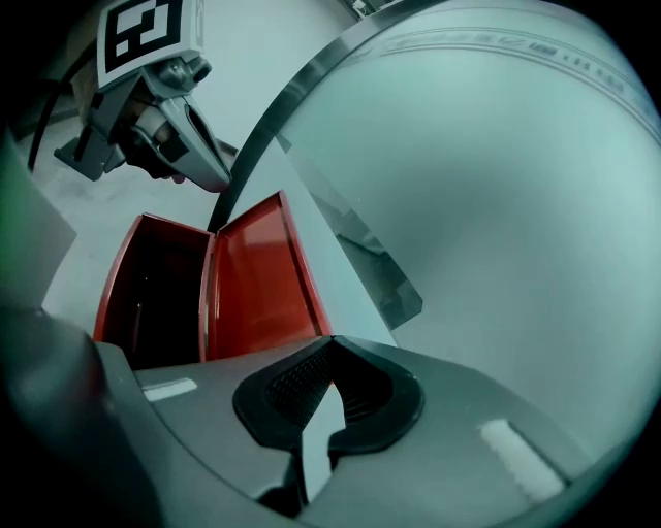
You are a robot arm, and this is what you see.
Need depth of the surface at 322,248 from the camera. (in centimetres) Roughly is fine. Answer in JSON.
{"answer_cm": 20}
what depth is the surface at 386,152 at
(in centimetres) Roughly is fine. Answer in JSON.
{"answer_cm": 16}
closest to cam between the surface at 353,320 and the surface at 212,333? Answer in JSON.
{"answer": "surface at 353,320"}
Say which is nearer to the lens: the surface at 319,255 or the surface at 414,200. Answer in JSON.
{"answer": "surface at 414,200"}
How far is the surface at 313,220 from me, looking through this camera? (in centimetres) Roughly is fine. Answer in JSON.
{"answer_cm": 23}
